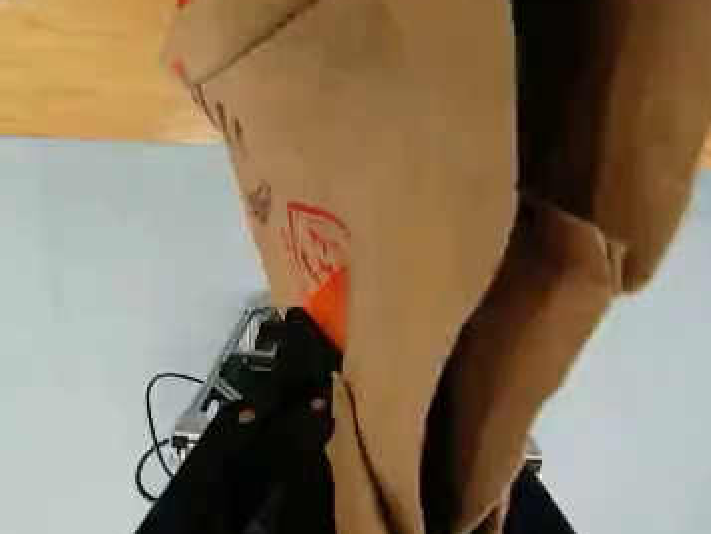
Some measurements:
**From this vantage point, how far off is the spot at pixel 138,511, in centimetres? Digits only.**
150.2

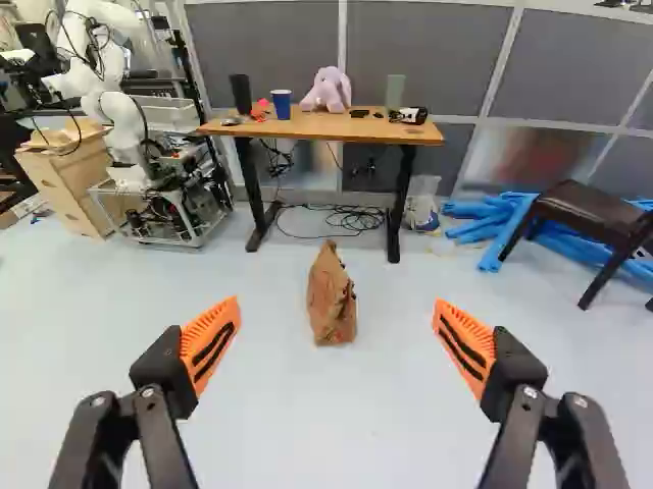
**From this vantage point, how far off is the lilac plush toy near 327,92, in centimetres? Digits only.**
127.4

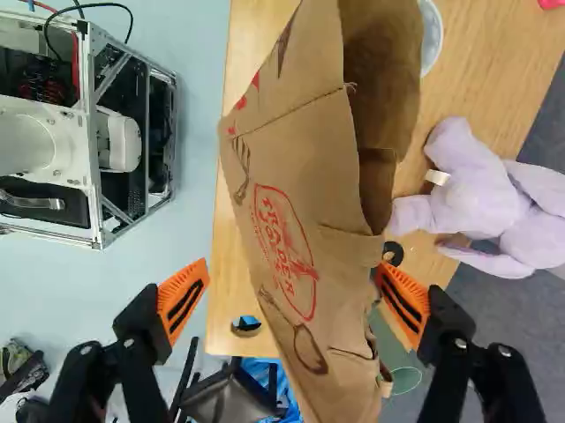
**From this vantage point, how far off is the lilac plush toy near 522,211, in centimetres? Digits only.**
33.6

